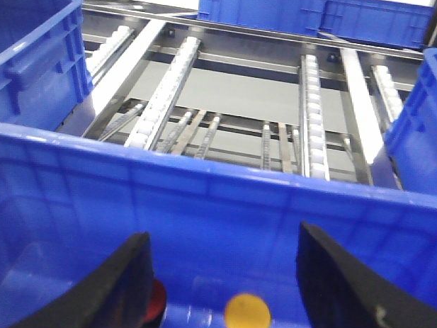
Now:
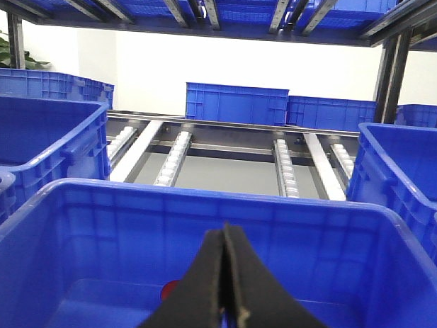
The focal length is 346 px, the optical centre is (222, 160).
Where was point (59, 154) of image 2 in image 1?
[2, 75]
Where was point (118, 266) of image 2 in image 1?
[80, 234]
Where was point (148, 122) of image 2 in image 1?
[147, 21]
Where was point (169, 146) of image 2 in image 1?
[172, 55]
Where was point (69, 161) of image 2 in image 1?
[18, 85]
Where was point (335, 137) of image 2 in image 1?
[379, 57]
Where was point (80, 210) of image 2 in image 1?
[17, 168]
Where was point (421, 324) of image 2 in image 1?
out of view
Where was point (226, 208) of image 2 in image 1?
[219, 186]
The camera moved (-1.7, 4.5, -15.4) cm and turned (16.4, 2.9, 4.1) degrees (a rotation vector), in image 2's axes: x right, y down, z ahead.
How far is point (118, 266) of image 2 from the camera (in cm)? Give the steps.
In image 1: (80, 234)
Lens distortion: small
Without the rotation = (80, 234) rotated by (-16.4, -2.9, -4.1) degrees = (51, 364)
Shift in y = 364 - 266 = 98 px
Pixels from centre = 364 - 160 = 204 px
Depth = (focal length × move down - pixels from centre × move ahead) / shift = (346 × 4.5 - 204 × (-15.4)) / 98 = (1557 - (-3141.6)) / 98 = 4698.6 / 98 = 47.9 cm
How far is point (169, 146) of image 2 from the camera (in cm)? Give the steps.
In image 1: (172, 55)
Lens distortion: small
Without the rotation = (172, 55) rotated by (-16.4, -2.9, -4.1) degrees = (153, 161)
Shift in x = 153 - 169 = -16 px
Pixels from centre = 153 - 222 = -69 px
Depth = (focal length × move right - pixels from centre × move ahead) / shift = (346 × (-1.7) - (-69) × (-15.4)) / (-16) = (-588.2 - 1062.6) / (-16) = -1650.8 / (-16) = 103.2 cm
